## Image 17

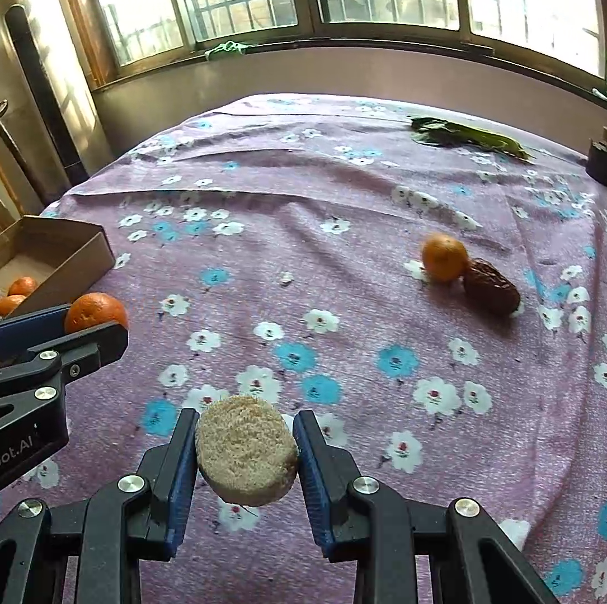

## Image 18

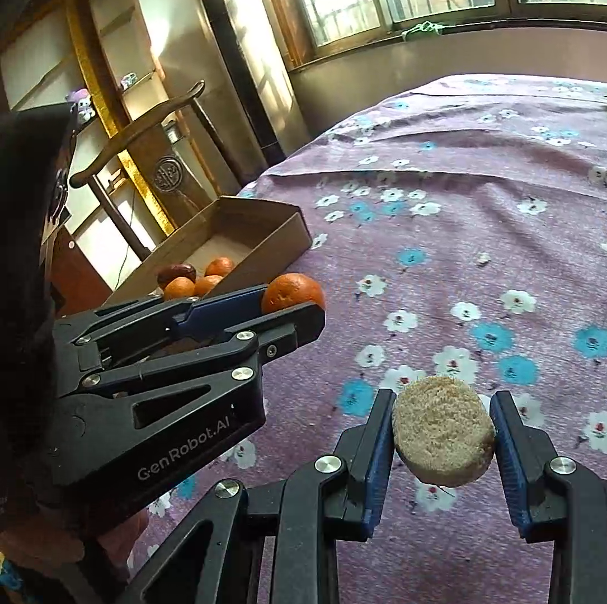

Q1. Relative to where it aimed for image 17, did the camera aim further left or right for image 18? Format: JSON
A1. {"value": "left"}

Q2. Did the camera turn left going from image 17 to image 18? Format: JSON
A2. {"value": "yes"}

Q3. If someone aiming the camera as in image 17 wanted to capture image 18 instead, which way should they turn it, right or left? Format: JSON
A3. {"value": "left"}

